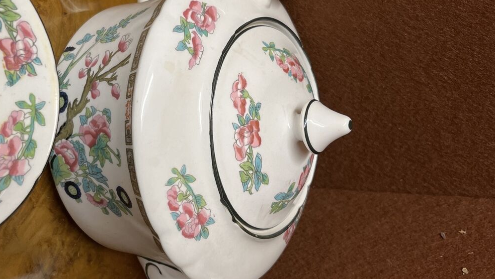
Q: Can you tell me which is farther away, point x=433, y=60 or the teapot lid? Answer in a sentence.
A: Point x=433, y=60 is farther.
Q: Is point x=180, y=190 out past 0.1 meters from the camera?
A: Yes
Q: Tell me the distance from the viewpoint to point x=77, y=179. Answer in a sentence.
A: Point x=77, y=179 sits about 0.36 meters away.
